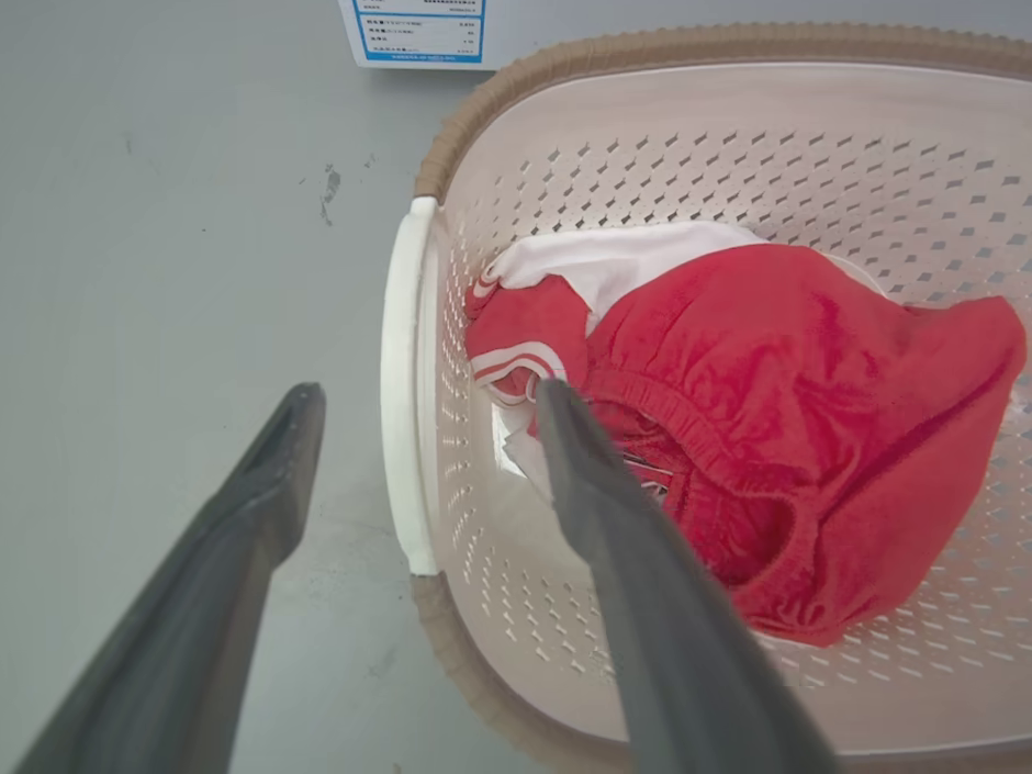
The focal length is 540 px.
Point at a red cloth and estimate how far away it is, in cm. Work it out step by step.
Location: (811, 396)
Opposite edges: (721, 252), (941, 548)
Apparent size = √((941 − 721)² + (548 − 252)²) = 369 px
True size ≈ 17.6 cm
Distance = focal length × true size / apparent size = 540 × 17.6 / 369 = 25.8 cm
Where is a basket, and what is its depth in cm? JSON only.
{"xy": [933, 152], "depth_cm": 22.2}
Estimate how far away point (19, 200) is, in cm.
38.5
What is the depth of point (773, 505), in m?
0.25
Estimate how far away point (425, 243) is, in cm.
18.3
